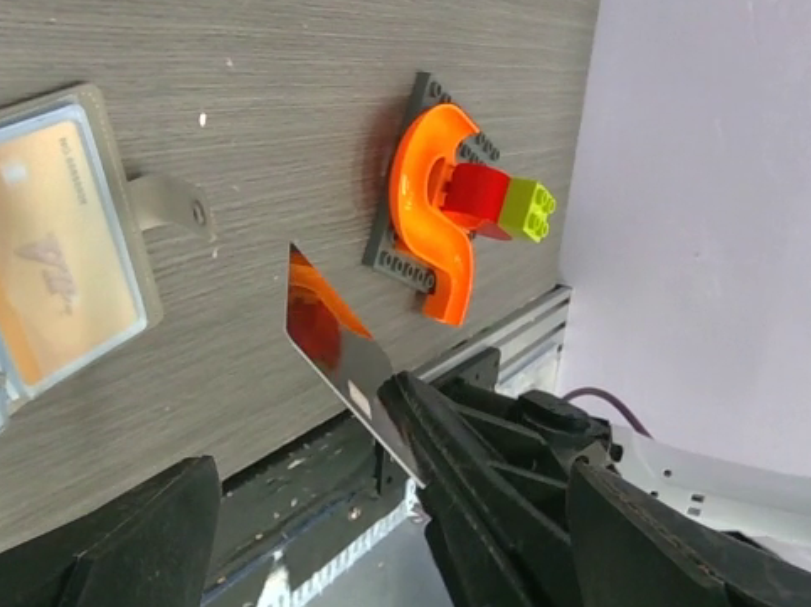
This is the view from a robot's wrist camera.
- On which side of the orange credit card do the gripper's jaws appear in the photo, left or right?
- right
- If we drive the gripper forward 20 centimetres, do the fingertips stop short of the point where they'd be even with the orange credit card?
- no
